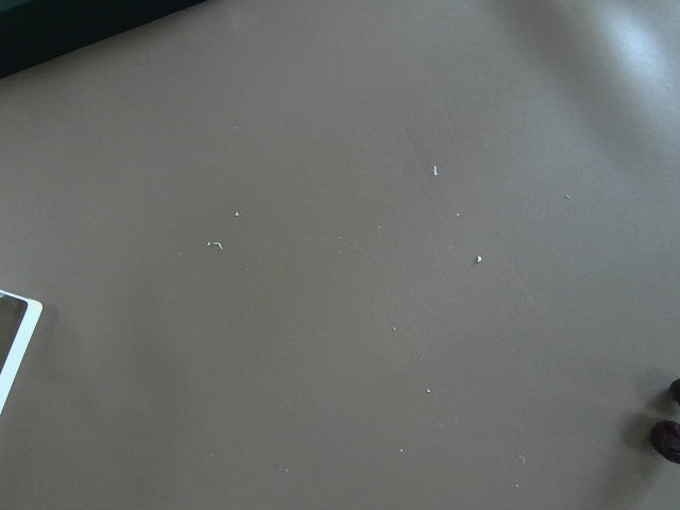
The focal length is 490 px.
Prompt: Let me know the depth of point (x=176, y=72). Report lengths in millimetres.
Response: Estimated at 379 millimetres.

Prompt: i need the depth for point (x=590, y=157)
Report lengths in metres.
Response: It's roughly 0.359 metres from the lens.

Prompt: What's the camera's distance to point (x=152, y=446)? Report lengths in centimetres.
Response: It's 32.0 centimetres away.

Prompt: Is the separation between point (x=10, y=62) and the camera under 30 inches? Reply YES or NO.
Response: YES

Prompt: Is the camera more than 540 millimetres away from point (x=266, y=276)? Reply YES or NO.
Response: NO

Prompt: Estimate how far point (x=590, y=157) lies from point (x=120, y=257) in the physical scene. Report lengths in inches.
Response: Approximately 13.6 inches.

